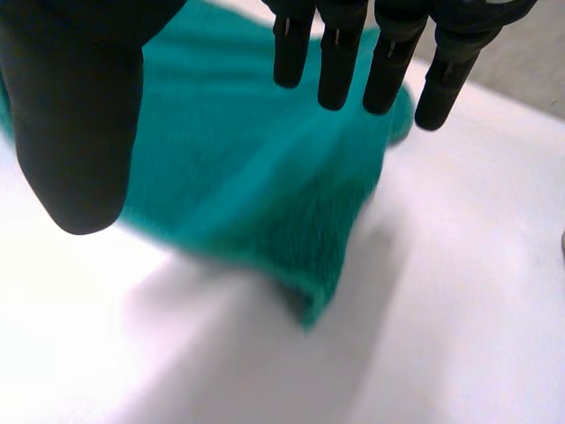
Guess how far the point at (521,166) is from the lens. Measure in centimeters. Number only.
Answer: 36.8
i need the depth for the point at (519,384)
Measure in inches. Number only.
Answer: 6.5
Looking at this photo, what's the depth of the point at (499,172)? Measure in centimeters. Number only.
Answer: 34.2
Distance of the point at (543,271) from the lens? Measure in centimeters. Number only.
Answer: 23.5
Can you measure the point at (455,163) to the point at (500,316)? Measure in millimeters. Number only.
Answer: 178
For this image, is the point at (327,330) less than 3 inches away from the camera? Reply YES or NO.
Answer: NO
